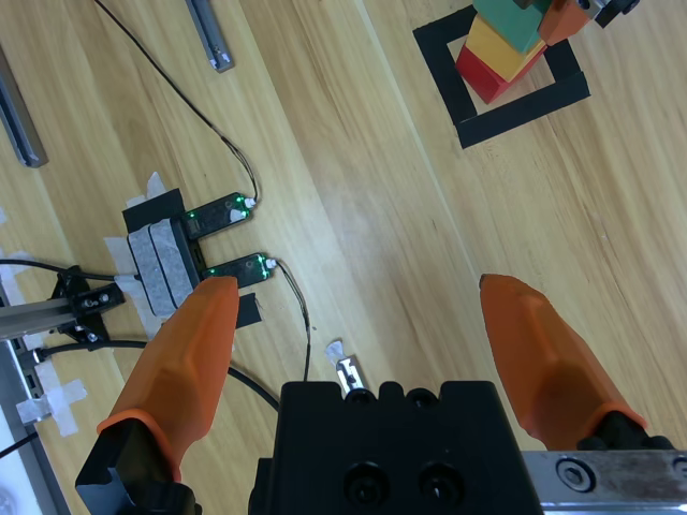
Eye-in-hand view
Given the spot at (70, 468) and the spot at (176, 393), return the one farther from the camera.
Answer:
The spot at (70, 468).
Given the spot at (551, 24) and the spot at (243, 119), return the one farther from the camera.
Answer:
The spot at (243, 119).
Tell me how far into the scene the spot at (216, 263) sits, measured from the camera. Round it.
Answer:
Approximately 36 cm.
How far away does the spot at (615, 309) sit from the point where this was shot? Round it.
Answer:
Approximately 32 cm.
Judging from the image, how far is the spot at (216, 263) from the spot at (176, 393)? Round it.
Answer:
Approximately 28 cm.
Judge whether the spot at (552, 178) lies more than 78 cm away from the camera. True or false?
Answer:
False.
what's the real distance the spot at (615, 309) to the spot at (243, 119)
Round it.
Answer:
Approximately 34 cm.
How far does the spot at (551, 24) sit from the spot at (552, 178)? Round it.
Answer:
Approximately 16 cm.
